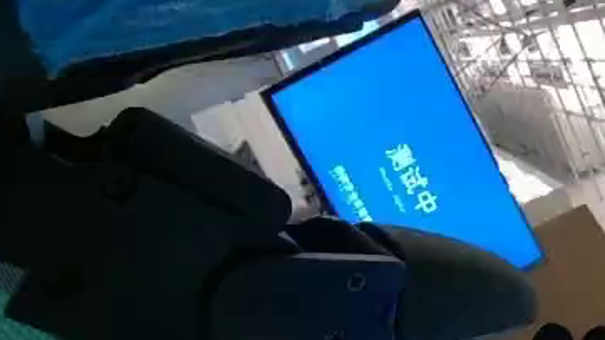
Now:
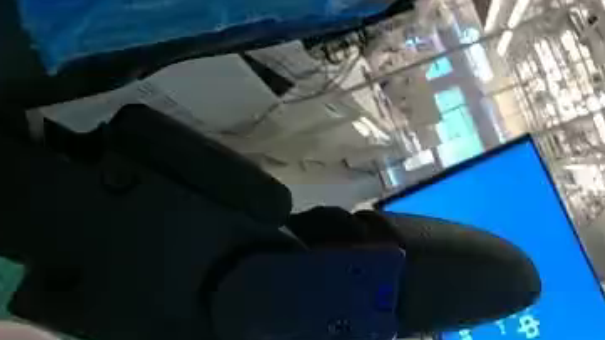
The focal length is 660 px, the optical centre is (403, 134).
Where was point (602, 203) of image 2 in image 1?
[496, 73]
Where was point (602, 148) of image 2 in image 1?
[494, 19]
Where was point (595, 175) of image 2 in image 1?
[488, 46]
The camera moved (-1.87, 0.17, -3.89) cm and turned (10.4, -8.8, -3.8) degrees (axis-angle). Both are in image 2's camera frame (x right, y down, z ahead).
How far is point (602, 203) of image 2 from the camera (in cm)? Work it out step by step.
In image 1: (496, 73)
Lens distortion: small
Without the rotation = (496, 73) rotated by (-10.4, 8.8, 3.8) degrees = (603, 203)
Shift in x = 603 - 602 = 1 px, too small to triangulate
Estimated depth ≈ 560.3 cm
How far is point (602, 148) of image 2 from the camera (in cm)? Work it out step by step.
In image 1: (494, 19)
Lens distortion: small
Without the rotation = (494, 19) rotated by (-10.4, 8.8, 3.8) degrees = (602, 148)
Shift in x = 602 - 602 = 0 px, too small to triangulate
Estimated depth ≈ 562.3 cm
